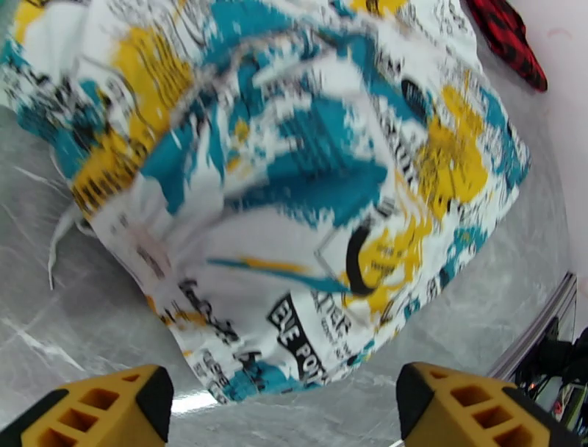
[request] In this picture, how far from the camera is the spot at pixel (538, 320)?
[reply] 13.7 inches
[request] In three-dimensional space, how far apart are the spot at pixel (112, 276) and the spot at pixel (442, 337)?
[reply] 10.7 inches
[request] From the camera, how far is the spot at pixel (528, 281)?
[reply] 13.0 inches
